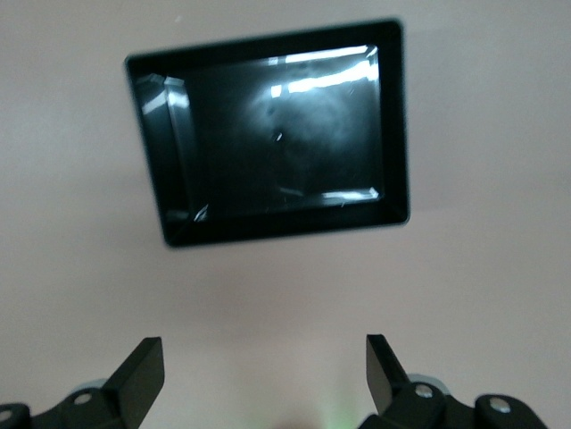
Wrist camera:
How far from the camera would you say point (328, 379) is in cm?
approx. 63.5 centimetres
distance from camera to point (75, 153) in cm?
approx. 53.0 centimetres
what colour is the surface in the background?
pale pinkish grey
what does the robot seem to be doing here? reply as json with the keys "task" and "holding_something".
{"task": "possibly approaching or hovering near a black tray", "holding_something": false}
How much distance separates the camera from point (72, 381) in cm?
approx. 66.0 centimetres
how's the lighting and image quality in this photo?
it's fairly evenly lit but a bit soft and grainy, with bright reflections on the shiny object.
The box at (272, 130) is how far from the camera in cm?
approx. 51.1 centimetres
